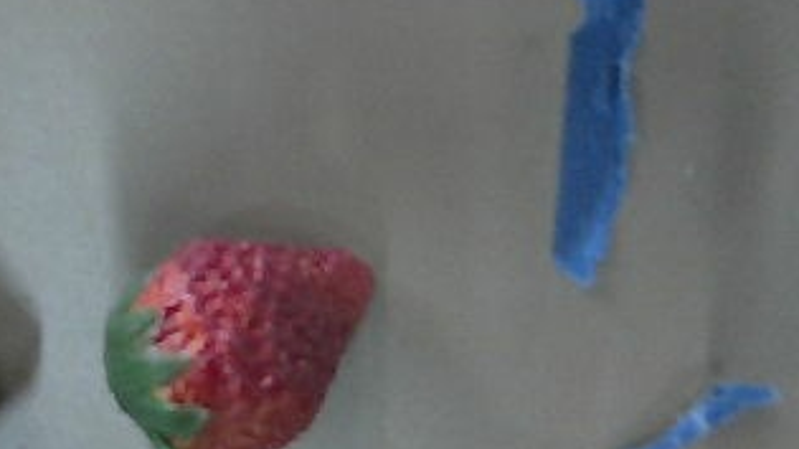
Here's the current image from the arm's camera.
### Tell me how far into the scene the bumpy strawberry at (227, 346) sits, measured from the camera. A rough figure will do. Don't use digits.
one hundred fifty-five millimetres

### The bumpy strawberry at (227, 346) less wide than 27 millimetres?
nope

